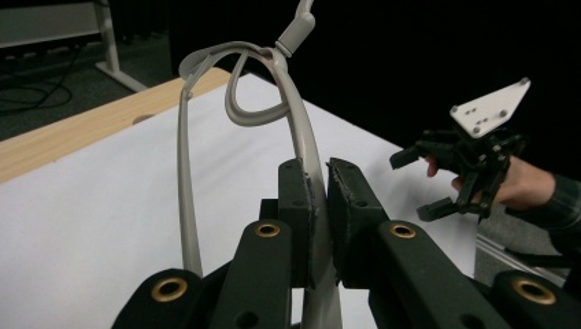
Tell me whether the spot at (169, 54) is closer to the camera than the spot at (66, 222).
No
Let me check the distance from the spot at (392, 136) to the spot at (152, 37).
196.1 centimetres
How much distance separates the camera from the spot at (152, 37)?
217.1 centimetres
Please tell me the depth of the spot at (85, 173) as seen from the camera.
36.2 centimetres
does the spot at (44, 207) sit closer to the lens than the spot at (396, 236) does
No
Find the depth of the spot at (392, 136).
104.5 centimetres
